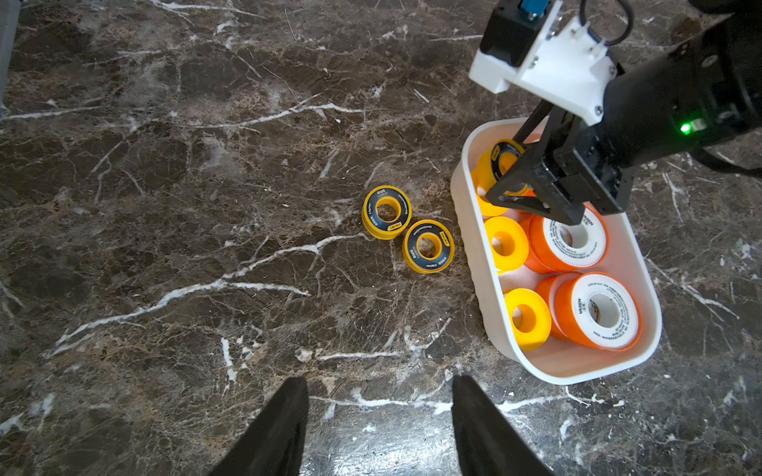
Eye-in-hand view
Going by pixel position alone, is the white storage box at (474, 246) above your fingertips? yes
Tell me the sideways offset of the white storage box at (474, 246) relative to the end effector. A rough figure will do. right by 4 in
